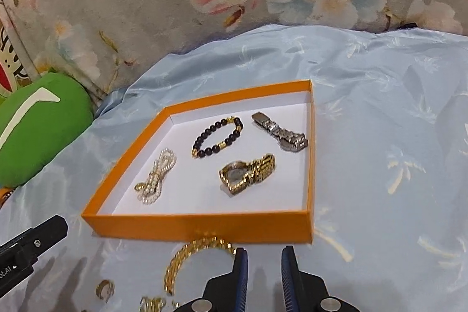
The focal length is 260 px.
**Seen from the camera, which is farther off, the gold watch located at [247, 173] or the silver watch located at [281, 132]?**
It would be the silver watch.

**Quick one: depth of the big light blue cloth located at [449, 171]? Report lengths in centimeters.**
The camera is 17.2cm from the big light blue cloth located at [449, 171].

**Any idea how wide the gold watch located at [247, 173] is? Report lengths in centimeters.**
About 2.2cm.

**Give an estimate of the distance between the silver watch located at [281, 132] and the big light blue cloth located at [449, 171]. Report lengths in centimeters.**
Around 16.4cm, point to point.

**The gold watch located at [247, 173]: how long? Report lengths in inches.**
2.0in end to end.

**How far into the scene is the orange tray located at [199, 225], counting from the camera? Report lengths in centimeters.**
I'd estimate 16.9cm.

